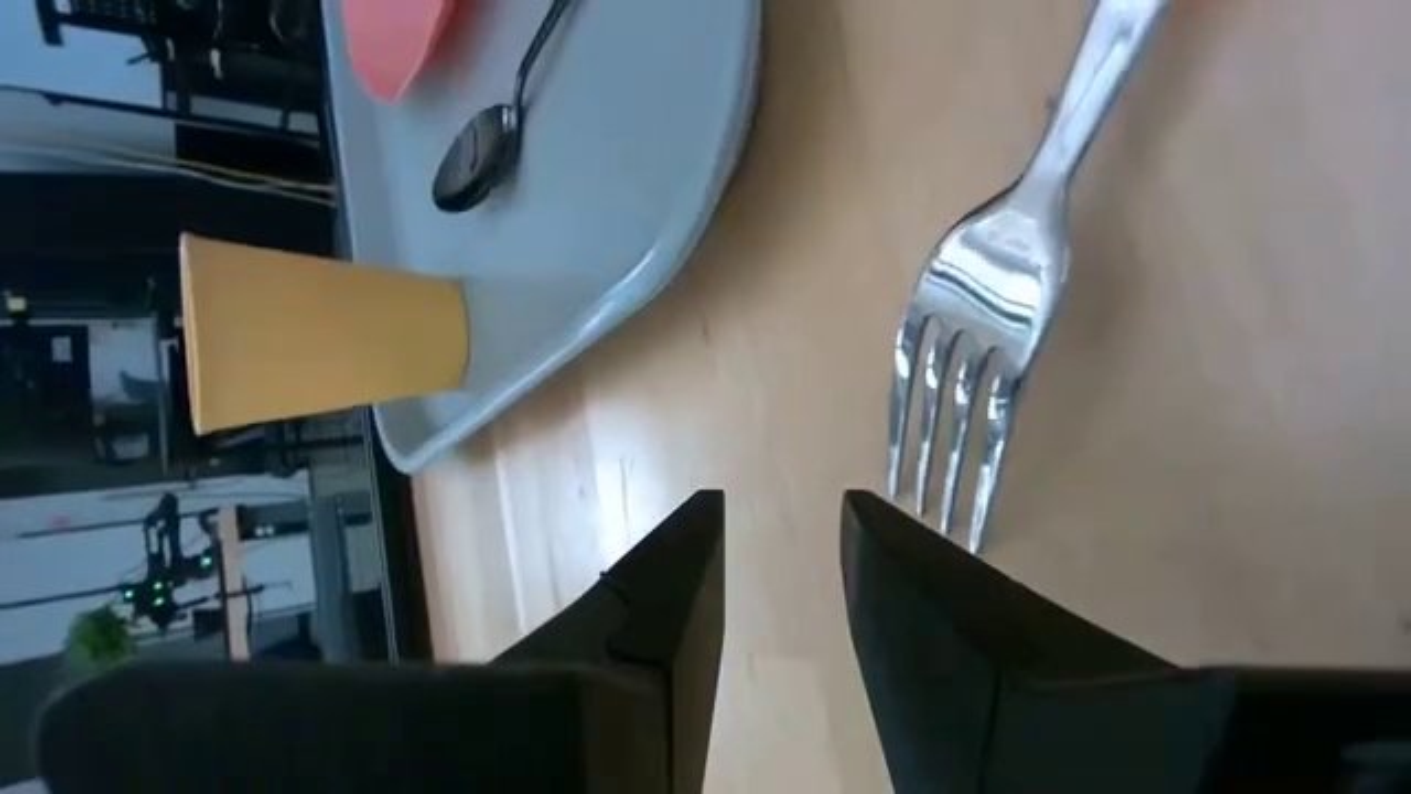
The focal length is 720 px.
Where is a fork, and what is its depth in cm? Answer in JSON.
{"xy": [986, 294], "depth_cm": 11.5}
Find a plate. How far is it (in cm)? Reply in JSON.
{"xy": [565, 252], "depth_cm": 26.0}
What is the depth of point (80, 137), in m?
2.130
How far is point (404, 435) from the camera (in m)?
0.406
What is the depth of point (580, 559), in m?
0.267
